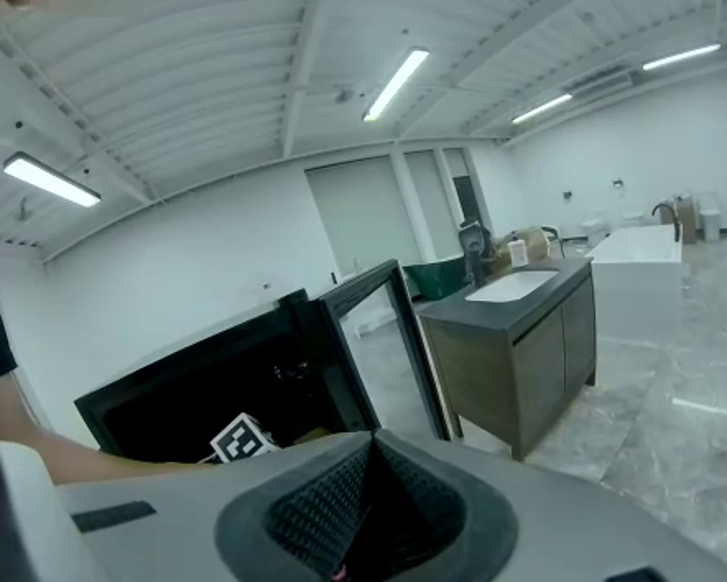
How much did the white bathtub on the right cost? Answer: I can't tell what the bathtub cost from this photo.
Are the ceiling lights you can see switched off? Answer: No, the ceiling lights are on.
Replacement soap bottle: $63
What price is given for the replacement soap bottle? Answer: The replacement soap bottle is listed at $63.
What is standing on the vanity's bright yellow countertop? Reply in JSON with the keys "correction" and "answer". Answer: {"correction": "The vanity's countertop is dark grey, not bright yellow.", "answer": "A white bottle is among the things standing on it."}
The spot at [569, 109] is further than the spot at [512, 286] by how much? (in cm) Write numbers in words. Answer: two hundred seven centimetres
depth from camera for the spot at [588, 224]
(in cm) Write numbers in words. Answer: three hundred forty-five centimetres
